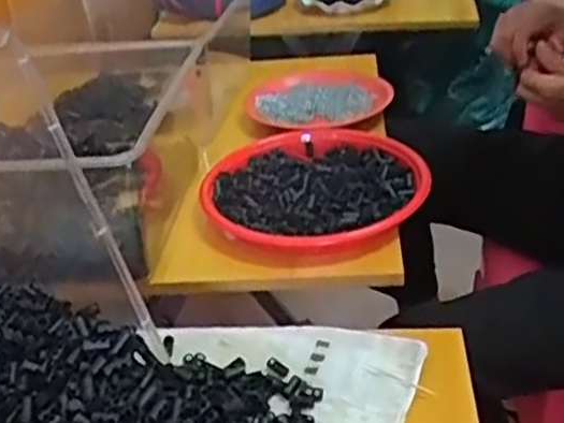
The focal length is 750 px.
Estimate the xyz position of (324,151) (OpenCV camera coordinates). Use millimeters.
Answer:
(51, -70, 886)

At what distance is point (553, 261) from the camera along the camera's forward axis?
1.322 metres

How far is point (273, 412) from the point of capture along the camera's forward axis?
0.551 m

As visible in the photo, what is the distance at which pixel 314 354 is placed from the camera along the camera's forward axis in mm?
608

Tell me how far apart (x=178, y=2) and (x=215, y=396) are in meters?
0.960

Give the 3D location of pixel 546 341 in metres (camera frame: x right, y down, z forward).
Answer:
(0.274, 0.136, 0.775)

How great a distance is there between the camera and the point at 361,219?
732 millimetres

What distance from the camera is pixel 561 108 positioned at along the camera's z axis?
0.798 meters

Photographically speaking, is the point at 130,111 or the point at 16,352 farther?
the point at 130,111

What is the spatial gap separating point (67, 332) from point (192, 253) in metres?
0.243

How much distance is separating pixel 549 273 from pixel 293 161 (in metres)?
0.315

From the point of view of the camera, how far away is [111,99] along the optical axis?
1.008 meters

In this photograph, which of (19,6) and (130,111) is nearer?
(130,111)

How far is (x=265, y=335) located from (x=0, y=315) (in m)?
0.208

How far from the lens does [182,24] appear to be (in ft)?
4.349

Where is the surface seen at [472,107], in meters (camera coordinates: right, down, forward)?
(0.465, -0.254, 1.831)

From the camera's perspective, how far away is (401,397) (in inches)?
21.94

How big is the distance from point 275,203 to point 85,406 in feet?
1.107

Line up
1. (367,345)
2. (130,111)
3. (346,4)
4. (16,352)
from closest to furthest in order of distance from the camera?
(16,352)
(367,345)
(130,111)
(346,4)

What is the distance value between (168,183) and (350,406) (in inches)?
15.49

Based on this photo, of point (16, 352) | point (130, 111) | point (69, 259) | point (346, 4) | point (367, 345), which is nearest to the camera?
point (16, 352)

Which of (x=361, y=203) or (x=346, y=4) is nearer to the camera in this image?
(x=361, y=203)

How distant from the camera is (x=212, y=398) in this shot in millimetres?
526
